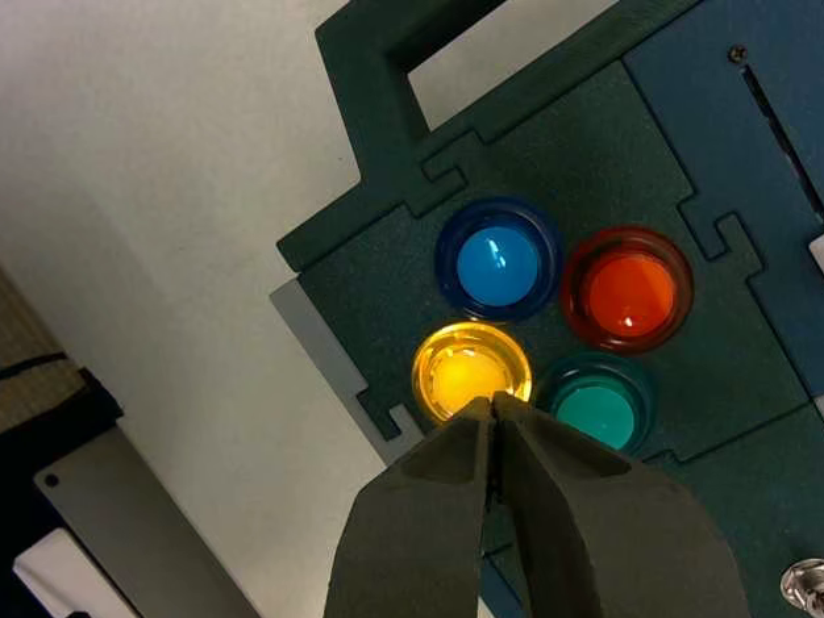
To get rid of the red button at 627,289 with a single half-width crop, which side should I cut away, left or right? right
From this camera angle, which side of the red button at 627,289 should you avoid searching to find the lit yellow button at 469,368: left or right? right
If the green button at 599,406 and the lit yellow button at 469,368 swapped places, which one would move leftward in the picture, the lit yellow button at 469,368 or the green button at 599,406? the green button
